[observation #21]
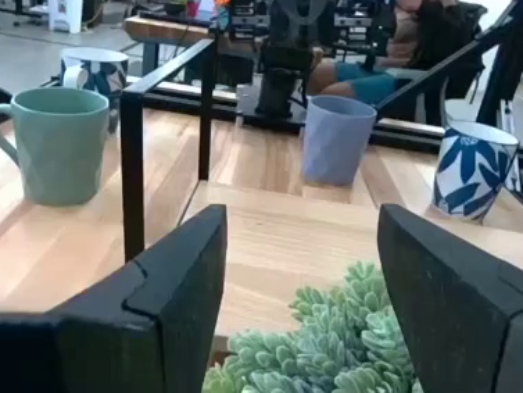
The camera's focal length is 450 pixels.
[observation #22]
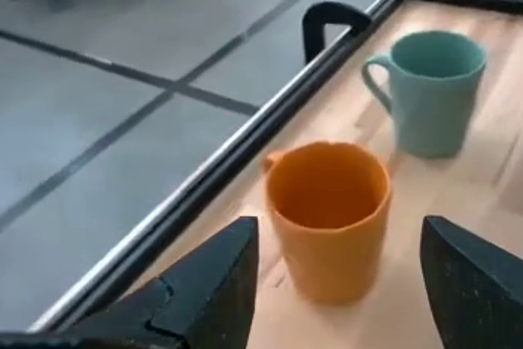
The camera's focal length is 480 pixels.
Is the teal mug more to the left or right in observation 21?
left
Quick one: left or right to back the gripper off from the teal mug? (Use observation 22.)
left
